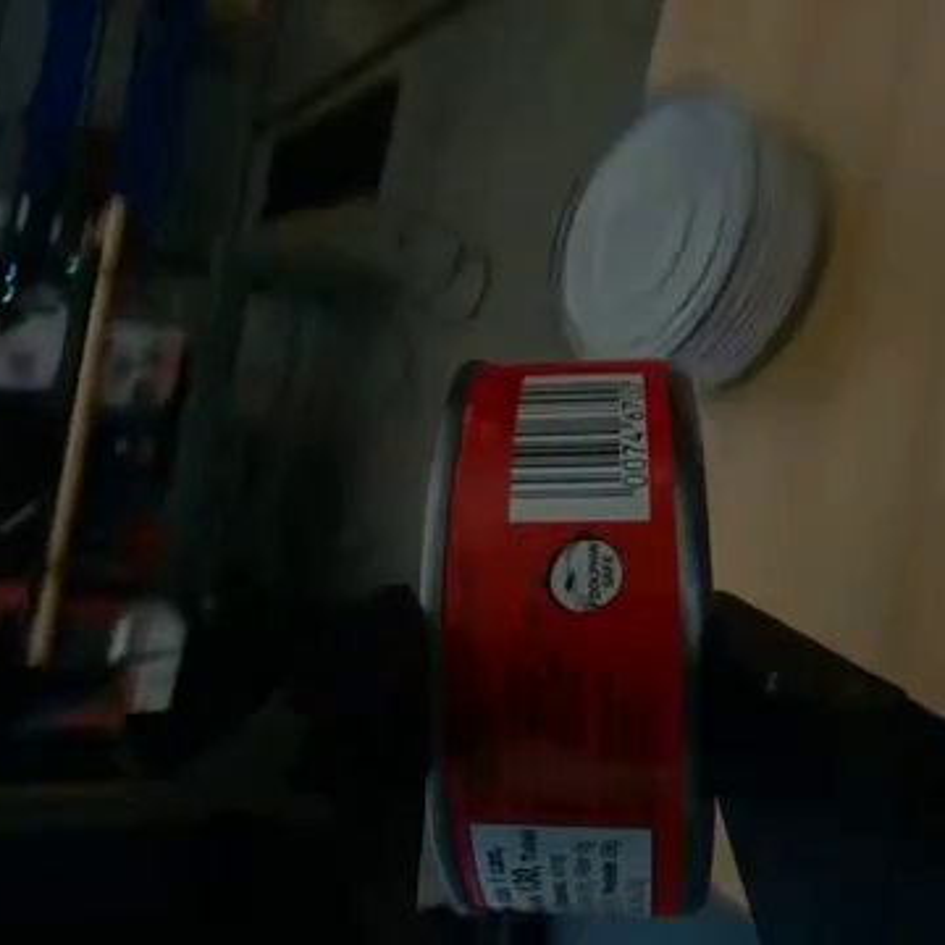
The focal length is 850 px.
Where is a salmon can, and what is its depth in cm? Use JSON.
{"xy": [565, 536], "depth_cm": 9.3}
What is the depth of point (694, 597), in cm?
9.2
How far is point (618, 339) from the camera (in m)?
0.241
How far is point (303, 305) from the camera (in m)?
2.785
